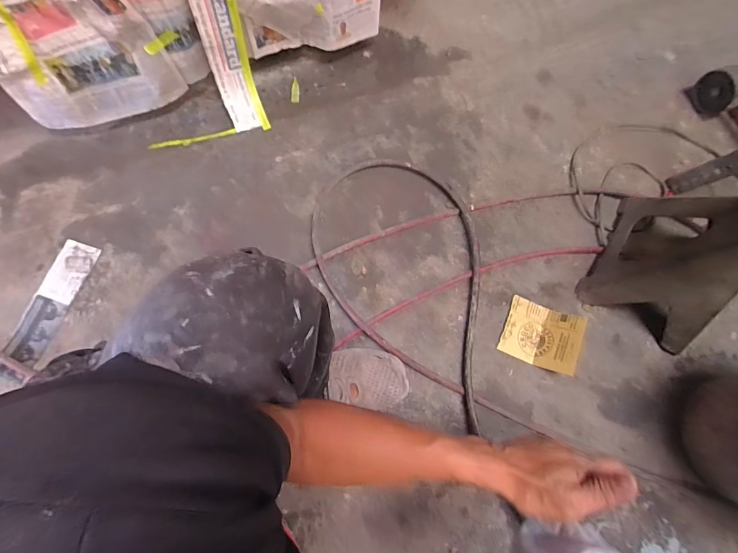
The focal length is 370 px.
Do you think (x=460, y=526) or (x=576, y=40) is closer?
(x=460, y=526)

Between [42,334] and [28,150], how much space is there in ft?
1.561

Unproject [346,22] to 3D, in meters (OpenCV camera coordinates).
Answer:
(-0.052, -0.583, 0.843)

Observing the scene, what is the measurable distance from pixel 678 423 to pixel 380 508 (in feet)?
1.604

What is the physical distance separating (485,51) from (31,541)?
1134 mm

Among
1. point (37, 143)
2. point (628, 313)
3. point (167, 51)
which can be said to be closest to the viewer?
point (628, 313)

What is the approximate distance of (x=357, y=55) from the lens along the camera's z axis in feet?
3.122

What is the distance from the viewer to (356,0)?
2.671ft

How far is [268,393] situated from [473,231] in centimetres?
57.0

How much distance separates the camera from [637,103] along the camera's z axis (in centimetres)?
84.1

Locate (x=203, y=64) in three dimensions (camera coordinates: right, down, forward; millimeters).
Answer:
(-370, -473, 821)

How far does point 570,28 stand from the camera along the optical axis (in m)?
0.956

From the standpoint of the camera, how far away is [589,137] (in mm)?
831

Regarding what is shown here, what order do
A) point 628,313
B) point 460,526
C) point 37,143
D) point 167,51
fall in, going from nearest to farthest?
point 460,526 < point 628,313 < point 167,51 < point 37,143

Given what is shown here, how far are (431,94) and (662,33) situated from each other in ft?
1.941

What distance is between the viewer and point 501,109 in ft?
2.826

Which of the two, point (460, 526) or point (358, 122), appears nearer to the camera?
point (460, 526)

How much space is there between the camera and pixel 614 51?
0.905 m

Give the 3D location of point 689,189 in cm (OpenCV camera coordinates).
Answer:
(67.1, -18.3, 77.1)

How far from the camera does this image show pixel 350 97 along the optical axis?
905 mm

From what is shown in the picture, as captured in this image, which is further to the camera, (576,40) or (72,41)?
(576,40)

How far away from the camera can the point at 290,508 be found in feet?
2.053

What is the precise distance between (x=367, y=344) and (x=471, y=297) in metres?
0.220
